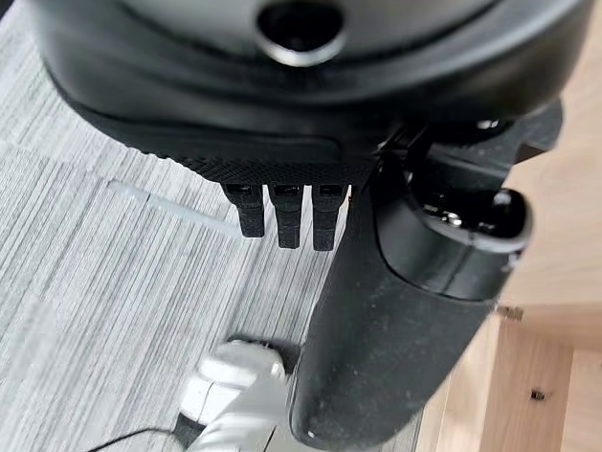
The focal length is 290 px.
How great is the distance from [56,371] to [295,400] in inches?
26.05

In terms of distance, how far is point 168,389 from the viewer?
0.554m

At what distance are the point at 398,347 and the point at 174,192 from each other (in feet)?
2.161

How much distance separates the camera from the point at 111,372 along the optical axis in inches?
21.36

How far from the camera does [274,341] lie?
604mm

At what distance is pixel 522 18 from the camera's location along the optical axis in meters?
0.037

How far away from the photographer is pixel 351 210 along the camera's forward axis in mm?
64

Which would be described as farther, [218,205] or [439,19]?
[218,205]

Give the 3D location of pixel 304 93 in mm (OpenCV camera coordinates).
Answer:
(1, -21, 48)

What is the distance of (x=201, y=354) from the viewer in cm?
57.8

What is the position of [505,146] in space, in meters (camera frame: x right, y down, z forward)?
(0.037, -0.015, 0.052)

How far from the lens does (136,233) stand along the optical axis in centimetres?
60.3

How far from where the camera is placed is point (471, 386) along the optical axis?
572 mm

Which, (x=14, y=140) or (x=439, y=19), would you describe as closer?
(x=439, y=19)

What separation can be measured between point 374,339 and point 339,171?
4.7cm

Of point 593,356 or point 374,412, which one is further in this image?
point 593,356

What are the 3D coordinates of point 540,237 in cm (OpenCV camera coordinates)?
(34.0, 1.6, 39.4)

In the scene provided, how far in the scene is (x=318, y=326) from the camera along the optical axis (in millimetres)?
70

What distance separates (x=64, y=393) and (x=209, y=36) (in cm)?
71.2

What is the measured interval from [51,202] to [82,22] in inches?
28.12

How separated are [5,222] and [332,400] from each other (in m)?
0.758

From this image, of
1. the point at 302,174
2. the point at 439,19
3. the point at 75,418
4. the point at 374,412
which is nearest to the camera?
the point at 439,19

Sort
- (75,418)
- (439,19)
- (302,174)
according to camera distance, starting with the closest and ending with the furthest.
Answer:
(439,19) < (302,174) < (75,418)
